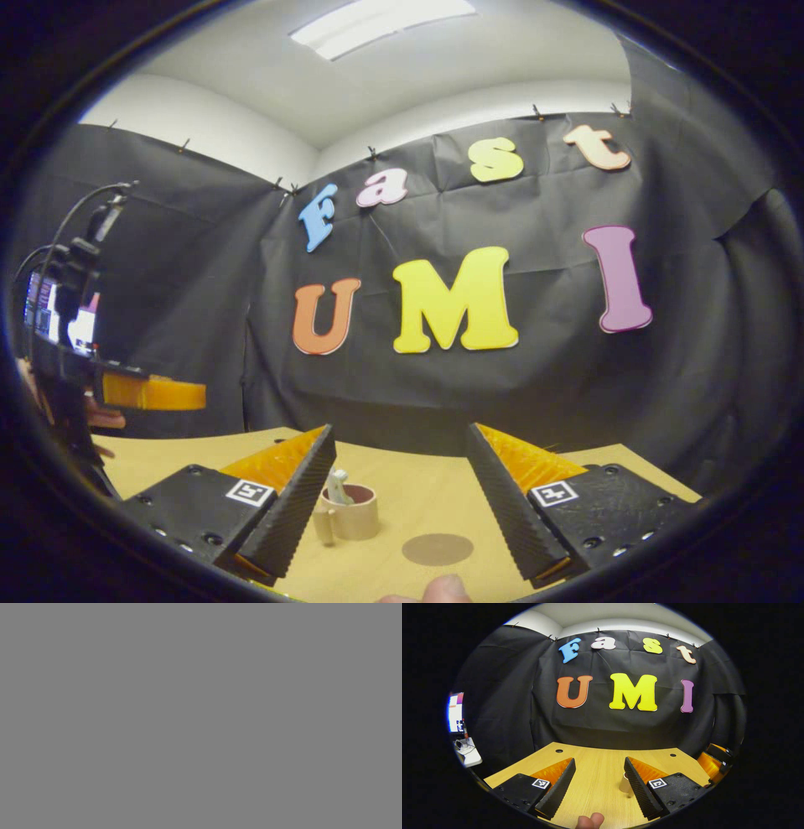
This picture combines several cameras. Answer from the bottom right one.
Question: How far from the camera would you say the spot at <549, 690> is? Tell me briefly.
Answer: The estimated depth of the spot at <549, 690> from the camera is 69.1 centimetres.

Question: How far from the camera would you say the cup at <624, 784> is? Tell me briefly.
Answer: The estimated depth of the cup at <624, 784> from the camera is 26.6 centimetres.

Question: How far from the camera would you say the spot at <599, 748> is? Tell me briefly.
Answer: The estimated depth of the spot at <599, 748> from the camera is 71.2 centimetres.

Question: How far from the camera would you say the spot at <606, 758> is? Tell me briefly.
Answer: The estimated depth of the spot at <606, 758> from the camera is 54.8 centimetres.

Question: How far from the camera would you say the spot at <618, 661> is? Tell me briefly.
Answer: The estimated depth of the spot at <618, 661> from the camera is 63.8 centimetres.

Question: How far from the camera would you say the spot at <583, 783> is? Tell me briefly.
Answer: The estimated depth of the spot at <583, 783> from the camera is 31.5 centimetres.

